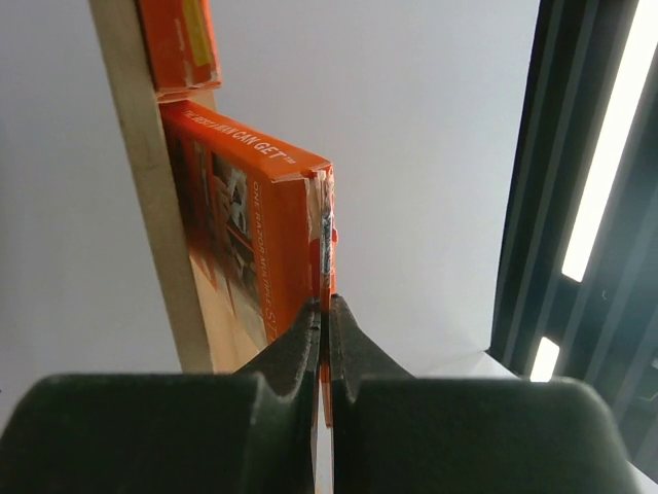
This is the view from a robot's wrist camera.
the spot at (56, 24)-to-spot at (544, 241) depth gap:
1611 mm.
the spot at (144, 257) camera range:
485 mm.
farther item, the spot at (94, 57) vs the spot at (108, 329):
The spot at (108, 329).
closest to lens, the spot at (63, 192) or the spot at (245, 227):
The spot at (245, 227).
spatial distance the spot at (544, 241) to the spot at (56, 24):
2087 mm.
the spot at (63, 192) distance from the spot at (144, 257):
110 mm.
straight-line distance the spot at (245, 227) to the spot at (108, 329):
439 mm.
